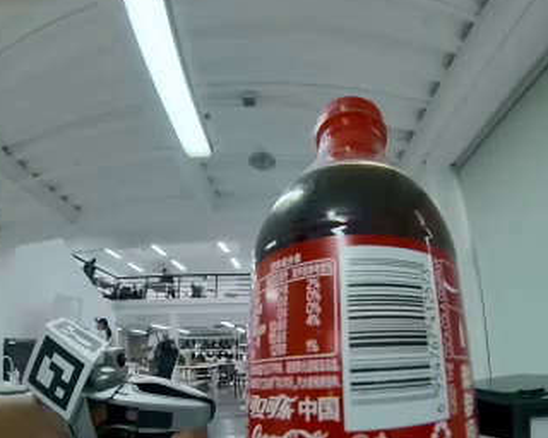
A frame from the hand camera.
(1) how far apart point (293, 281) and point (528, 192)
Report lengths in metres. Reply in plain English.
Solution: It comes to 1.6 m.
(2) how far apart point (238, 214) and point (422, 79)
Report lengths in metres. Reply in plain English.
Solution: It comes to 2.2 m.
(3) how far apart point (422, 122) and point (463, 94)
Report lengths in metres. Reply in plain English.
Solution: It comes to 0.5 m.
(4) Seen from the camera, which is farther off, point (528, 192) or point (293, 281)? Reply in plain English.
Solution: It would be point (528, 192).
